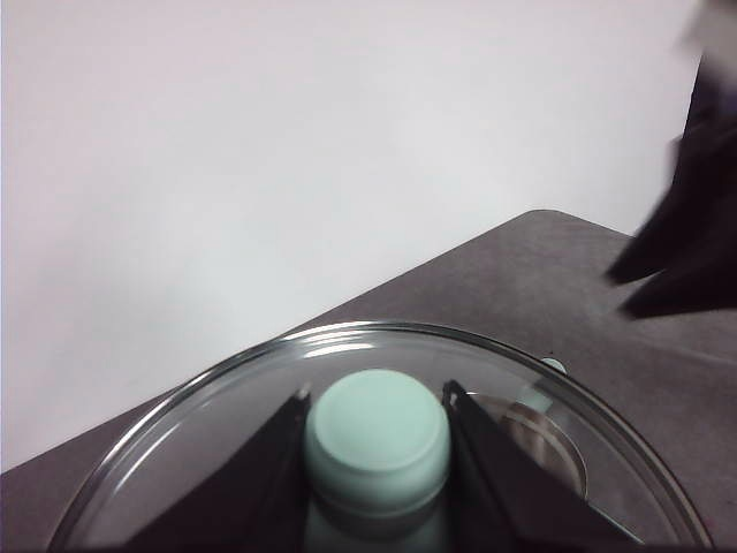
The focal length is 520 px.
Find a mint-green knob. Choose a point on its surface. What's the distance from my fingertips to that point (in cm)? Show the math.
Where the fingertips would meet: at (381, 402), depth ≈ 12.3 cm
Mint-green knob: at (377, 437), depth ≈ 9.8 cm
Ahead = object depth - fingertip depth = 9.8 - 12.3 = -2.5 cm
Right of the fingertips ≈ -0.1 cm
Down from the fingertips ≈ 0.1 cm
Straight-line distance = sqrt(ahead^2 + right^2 + down^2) = sqrt((-2.5)^2 + (-0.1)^2 + 0.1^2) = 2.5 cm
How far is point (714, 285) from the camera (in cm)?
18.9
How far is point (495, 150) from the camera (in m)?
0.937
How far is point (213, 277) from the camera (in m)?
0.678
